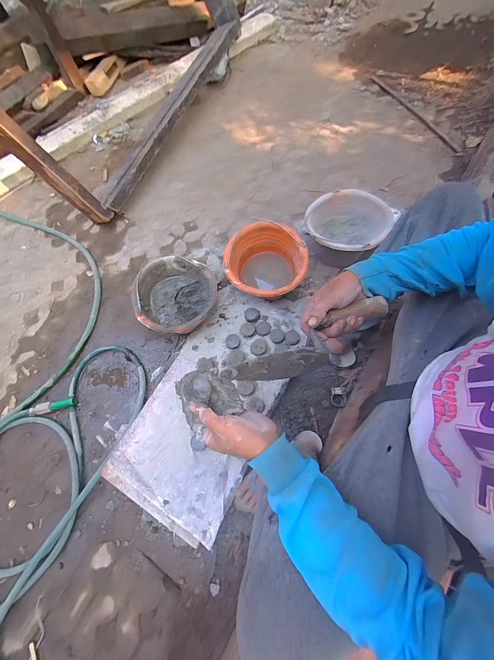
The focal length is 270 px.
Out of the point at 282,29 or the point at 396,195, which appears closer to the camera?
the point at 396,195

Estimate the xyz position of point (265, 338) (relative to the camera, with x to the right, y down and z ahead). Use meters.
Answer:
(0.056, 0.025, 0.809)

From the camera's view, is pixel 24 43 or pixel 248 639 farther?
pixel 24 43

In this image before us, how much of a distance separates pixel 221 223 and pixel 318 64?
3.692ft

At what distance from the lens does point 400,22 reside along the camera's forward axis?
135.3 cm

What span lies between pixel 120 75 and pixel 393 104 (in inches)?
58.45

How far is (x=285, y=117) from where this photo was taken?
129.6cm

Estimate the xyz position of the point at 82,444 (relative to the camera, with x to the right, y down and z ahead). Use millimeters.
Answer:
(-485, 337, 799)

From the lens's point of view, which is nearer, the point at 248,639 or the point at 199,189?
the point at 248,639

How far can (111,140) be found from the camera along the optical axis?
1352 millimetres

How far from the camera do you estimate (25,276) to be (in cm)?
105.7

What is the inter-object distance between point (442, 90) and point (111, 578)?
2.11m

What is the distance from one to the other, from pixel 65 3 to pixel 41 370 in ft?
6.42

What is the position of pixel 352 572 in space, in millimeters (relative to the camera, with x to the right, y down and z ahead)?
(108, 249, 278)

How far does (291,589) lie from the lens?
1.001 feet

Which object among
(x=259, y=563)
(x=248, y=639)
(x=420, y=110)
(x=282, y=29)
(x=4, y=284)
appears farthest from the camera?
(x=282, y=29)

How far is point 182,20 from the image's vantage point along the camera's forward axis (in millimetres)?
1463

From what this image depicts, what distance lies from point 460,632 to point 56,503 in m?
0.90

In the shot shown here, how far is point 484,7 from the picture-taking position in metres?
1.27

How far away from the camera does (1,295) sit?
1022 mm

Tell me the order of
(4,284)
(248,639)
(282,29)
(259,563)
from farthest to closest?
(282,29)
(4,284)
(259,563)
(248,639)

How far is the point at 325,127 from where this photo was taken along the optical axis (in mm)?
1240

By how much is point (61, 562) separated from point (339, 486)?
769 mm
